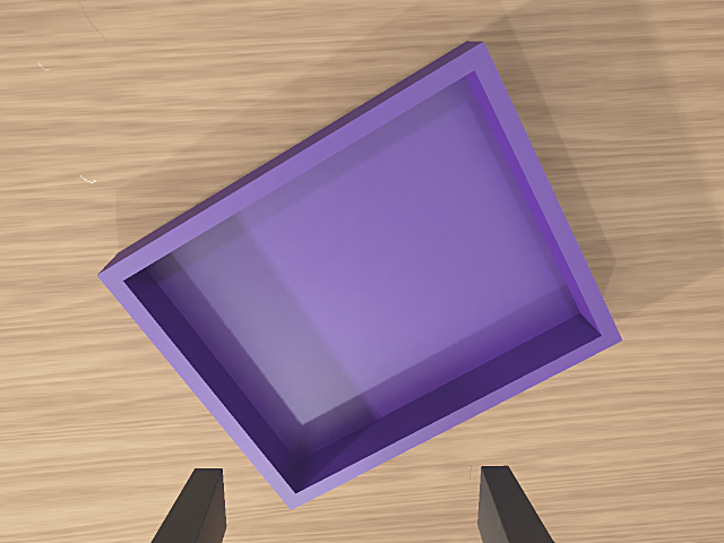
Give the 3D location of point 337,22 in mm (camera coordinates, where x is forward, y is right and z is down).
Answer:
(190, -8, -79)

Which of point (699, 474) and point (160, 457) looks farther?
point (699, 474)

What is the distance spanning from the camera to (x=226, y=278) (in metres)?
0.216

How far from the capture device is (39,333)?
22.2 centimetres

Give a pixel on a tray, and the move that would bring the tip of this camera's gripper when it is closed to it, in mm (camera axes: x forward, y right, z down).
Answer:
[371, 282], offset (104, 5, -40)

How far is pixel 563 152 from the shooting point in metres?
0.210

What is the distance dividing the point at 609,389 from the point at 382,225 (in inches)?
4.75

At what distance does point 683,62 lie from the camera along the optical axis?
20.1 cm

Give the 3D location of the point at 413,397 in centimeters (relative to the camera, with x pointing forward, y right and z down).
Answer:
(23.9, 2.1, 5.1)

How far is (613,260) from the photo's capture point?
8.90 inches

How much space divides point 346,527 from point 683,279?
0.575 ft

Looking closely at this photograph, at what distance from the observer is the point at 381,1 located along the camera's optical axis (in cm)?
18.8

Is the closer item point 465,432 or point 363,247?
point 363,247

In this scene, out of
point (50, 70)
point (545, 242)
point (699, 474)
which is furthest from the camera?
point (699, 474)

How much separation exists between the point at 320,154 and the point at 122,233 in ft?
0.263

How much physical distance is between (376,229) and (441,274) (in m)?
0.030

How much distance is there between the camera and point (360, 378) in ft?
0.769

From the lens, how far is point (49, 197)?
20.4 cm
